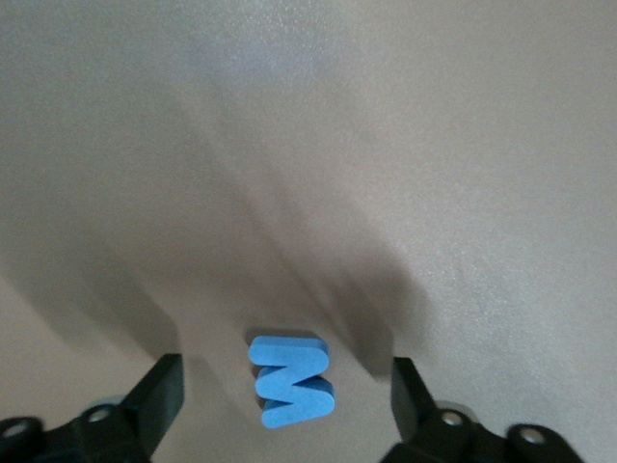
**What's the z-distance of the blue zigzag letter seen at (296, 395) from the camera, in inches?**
5.9 in

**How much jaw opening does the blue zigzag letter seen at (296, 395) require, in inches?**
1.1 in

